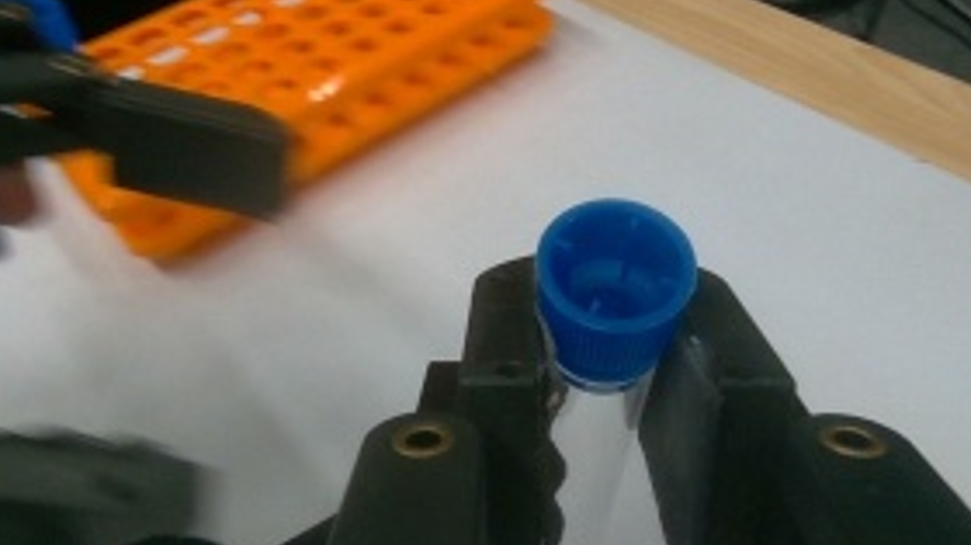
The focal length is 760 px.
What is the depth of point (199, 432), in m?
0.27
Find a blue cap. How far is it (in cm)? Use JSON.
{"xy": [615, 258], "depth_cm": 8.9}
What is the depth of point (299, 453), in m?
0.26
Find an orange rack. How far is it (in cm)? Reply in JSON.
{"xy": [348, 32], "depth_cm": 35.4}
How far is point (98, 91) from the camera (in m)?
0.15
